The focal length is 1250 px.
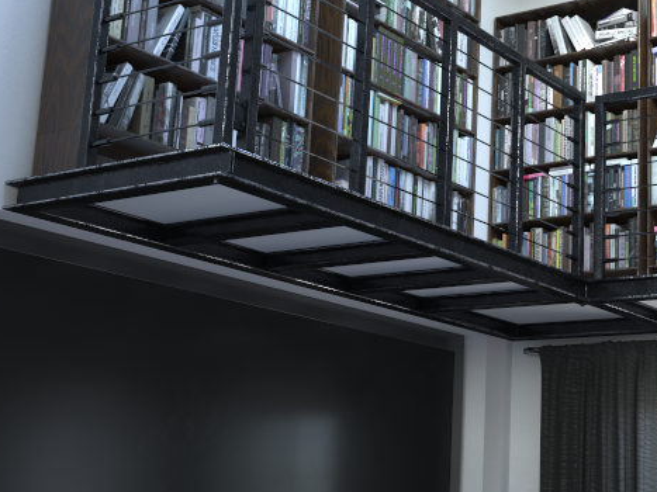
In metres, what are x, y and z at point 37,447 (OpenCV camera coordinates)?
(-0.96, 0.67, 4.30)

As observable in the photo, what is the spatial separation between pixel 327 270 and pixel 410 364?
37.8 inches

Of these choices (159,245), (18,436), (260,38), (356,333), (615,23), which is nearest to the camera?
(260,38)

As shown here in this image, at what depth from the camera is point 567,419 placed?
609cm

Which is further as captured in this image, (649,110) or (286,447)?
(649,110)

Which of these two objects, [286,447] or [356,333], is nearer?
[286,447]

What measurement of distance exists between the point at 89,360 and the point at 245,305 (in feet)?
2.70

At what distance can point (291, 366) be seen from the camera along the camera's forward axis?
532 cm

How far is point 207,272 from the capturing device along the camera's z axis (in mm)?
4977

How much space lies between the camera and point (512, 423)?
21.1 ft

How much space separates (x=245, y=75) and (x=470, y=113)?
92.4 inches

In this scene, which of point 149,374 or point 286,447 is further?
point 286,447

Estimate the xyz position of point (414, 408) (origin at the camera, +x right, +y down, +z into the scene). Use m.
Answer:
(0.41, 0.78, 5.98)

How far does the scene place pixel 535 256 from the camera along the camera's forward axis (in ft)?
20.4

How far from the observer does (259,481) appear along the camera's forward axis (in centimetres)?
510

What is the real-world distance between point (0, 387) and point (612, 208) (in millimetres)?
3076

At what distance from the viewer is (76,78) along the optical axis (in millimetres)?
4172

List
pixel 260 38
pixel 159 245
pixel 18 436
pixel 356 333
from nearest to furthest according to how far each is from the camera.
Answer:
1. pixel 260 38
2. pixel 18 436
3. pixel 159 245
4. pixel 356 333

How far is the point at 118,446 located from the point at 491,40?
6.75 ft

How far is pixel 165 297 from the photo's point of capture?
4.80 meters

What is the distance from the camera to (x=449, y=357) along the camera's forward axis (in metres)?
6.25

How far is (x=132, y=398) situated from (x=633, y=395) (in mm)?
2512

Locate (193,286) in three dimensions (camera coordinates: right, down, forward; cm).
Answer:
(-51, 15, 491)
